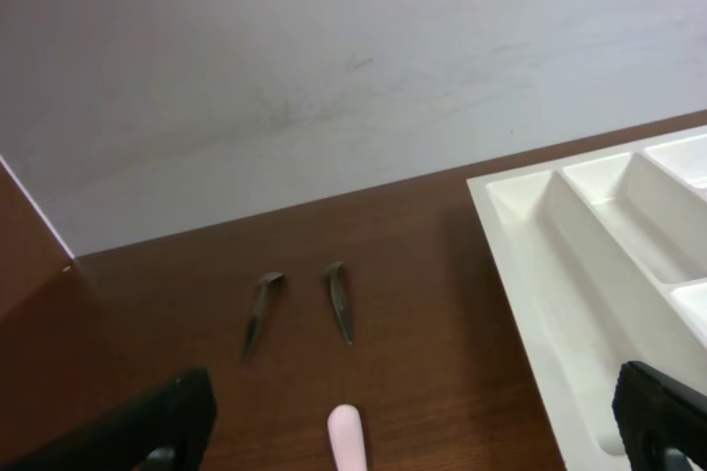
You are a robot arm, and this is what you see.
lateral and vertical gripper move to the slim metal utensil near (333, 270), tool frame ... 9.1 cm left, 16.0 cm down
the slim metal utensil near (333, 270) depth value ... 45.5 cm
